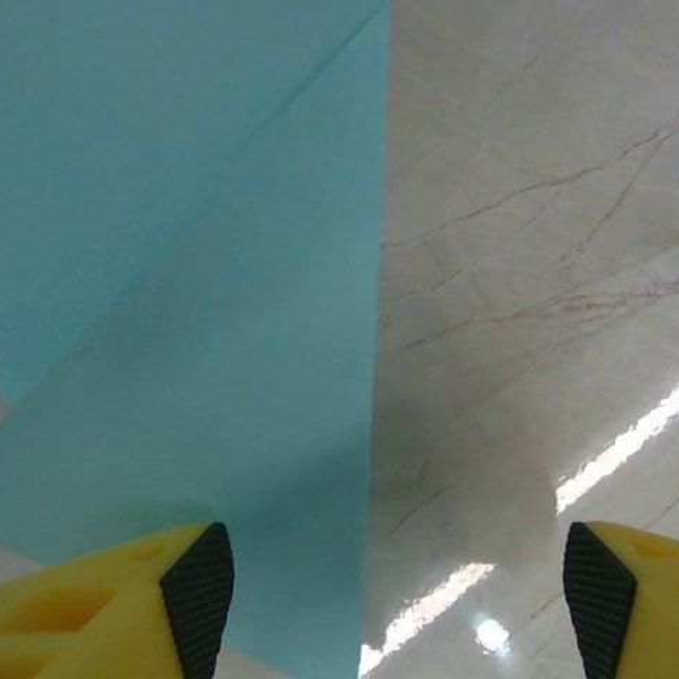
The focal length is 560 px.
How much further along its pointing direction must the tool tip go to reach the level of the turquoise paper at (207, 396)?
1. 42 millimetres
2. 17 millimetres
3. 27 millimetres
1

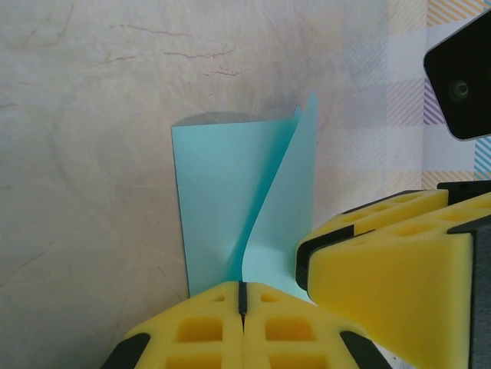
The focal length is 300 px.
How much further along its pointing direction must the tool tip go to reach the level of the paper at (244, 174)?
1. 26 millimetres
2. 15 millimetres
1

